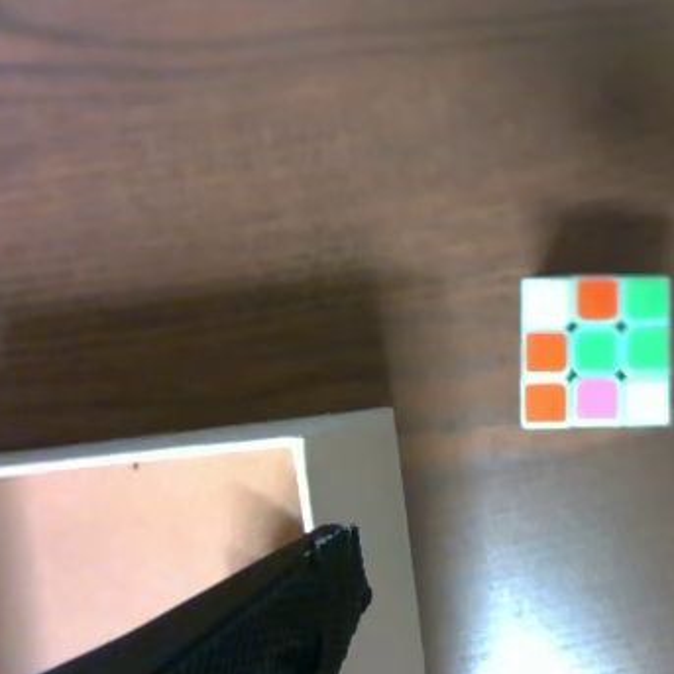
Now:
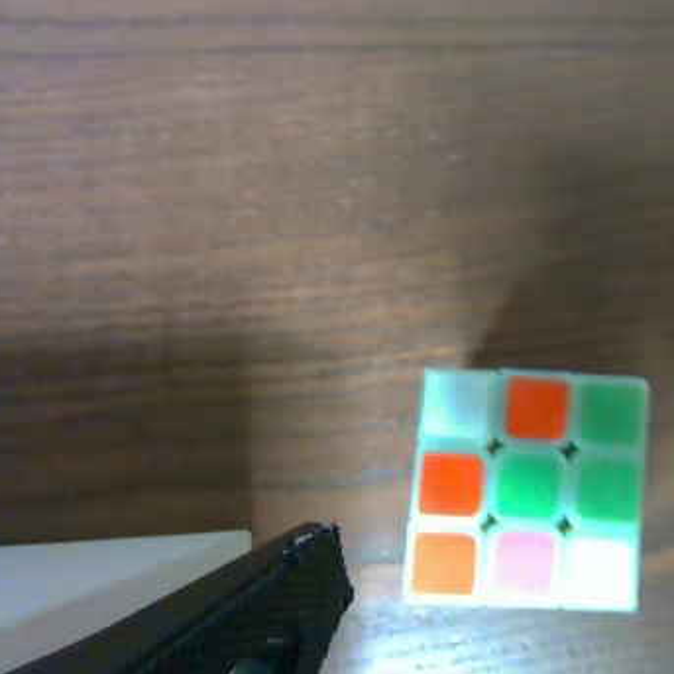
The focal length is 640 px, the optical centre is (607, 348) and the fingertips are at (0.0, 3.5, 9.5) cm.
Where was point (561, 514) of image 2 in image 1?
[619, 369]
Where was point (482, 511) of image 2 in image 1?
[567, 368]
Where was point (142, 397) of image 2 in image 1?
[304, 318]
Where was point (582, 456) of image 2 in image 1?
[630, 330]
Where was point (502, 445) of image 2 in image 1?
[576, 325]
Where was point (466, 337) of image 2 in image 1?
[532, 260]
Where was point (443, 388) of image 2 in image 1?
[535, 290]
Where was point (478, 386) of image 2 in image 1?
[558, 287]
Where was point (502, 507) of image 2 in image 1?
[579, 366]
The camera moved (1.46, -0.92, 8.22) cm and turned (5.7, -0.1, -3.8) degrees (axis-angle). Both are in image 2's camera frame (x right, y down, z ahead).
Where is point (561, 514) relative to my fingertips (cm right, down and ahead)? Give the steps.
In image 1: (619, 369)
Lens distortion: small
With the camera's turn undone = (619, 369) rotated by (-5.7, 0.1, 3.8) degrees = (617, 434)
Shift in y = 434 - 514 = -80 px
Pixels from centre = 434 - 348 = 86 px
Depth = (focal length * move down - pixels from centre * move ahead) / shift = (640 * (-0.92) - 86 * 8.22) / (-80) = (-588.8 - 706.92) / (-80) = -1295.72 / (-80) = 16.2 cm
Right of the camera = (x - centre x) * depth / focal length = (561 - 607) * 16.2 / 640 = -1.2 cm
Down from the camera = (y - centre y) * depth / focal length = (514 - 348) * 16.2 / 640 = 4.2 cm
From the fingertips = (right, down, depth) - fingertips = (-1.2, 4.2, 16.2) - (0.0, 3.5, 9.5) = (-1.2, 0.7, 6.7) cm
Would the fingertips close on that exact spot? no
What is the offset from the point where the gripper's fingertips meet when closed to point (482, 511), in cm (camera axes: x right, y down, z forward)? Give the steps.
In image 1: (567, 368)
Lens distortion: small
With the camera's turn undone = (567, 368) rotated by (-5.7, 0.1, 3.8) degrees = (564, 429)
Shift in x = 564 - 482 = 82 px
Pixels from centre = 564 - 607 = -43 px
Depth = (focal length * move right - pixels from centre * move ahead) / shift = (640 * 1.46 - (-43) * 8.22) / 82 = (934.4 - (-353.46)) / 82 = 1287.86 / 82 = 15.7 cm
Right of the camera = (x - centre x) * depth / focal length = (482 - 607) * 15.7 / 640 = -3.1 cm
Down from the camera = (y - centre y) * depth / focal length = (511 - 348) * 15.7 / 640 = 4.0 cm
From the fingertips = (right, down, depth) - fingertips = (-3.1, 4.0, 15.7) - (0.0, 3.5, 9.5) = (-3.1, 0.5, 6.2) cm
Would the fingertips close on that exact spot? no
